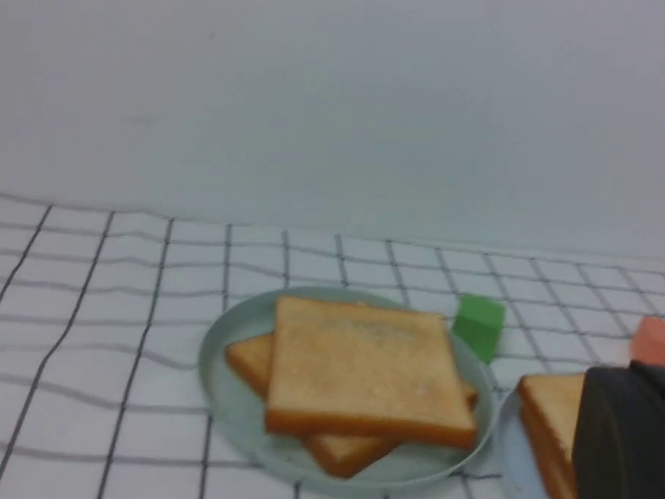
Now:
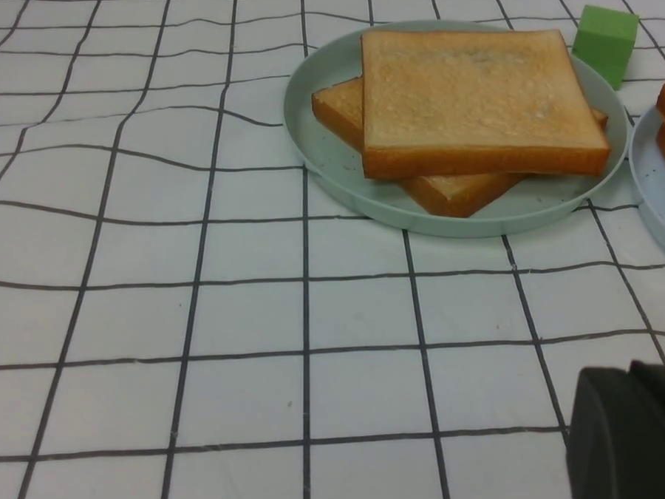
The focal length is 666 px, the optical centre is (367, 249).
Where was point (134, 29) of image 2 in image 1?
[68, 261]
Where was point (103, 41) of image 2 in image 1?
[36, 270]
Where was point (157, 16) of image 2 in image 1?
[91, 252]
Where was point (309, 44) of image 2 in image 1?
[229, 293]
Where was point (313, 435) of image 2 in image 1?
out of view
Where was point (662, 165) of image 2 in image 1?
[523, 439]
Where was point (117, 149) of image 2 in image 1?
[34, 383]
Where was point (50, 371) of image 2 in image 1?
out of view
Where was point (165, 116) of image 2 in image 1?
[87, 352]
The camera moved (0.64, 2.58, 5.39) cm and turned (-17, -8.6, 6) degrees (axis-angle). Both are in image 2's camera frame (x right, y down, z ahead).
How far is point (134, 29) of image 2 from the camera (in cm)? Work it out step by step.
In image 1: (68, 261)
Lens distortion: small
With the camera's turn undone = (68, 261) rotated by (17, 8.6, -6) degrees = (167, 89)
Parallax in y = 89 − 29 = 60 px
Pixels from centre = 89 − 249 = -160 px
Depth = (focal length × move down − pixels from centre × move ahead) ÷ parallax = (666 × 2.58 − (-160) × 5.39) ÷ 60 = (1718.28 − (-862.4)) ÷ 60 = 2580.68 ÷ 60 = 43.0 cm
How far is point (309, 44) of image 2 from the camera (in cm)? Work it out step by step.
In image 1: (229, 293)
Lens distortion: small
With the camera's turn undone = (229, 293) rotated by (17, 8.6, -6) degrees = (324, 103)
Parallax in y = 103 − 44 = 59 px
Pixels from centre = 103 − 249 = -146 px
Depth = (focal length × move down − pixels from centre × move ahead) ÷ parallax = (666 × 2.58 − (-146) × 5.39) ÷ 59 = (1718.28 − (-786.94)) ÷ 59 = 2505.22 ÷ 59 = 42.5 cm
